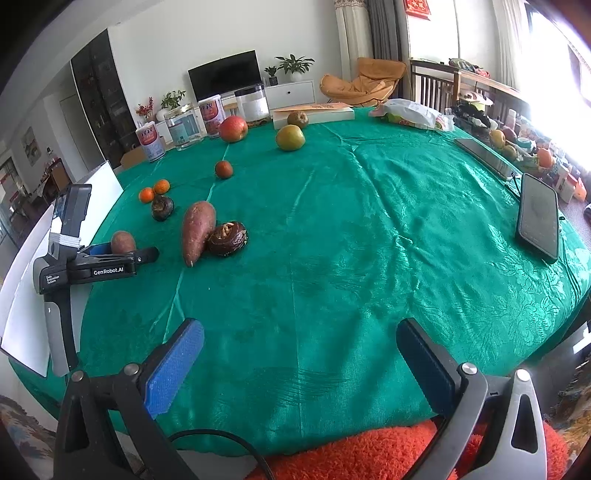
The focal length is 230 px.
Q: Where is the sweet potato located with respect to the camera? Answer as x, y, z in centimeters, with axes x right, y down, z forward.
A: (-10.8, -2.5, 22.7)
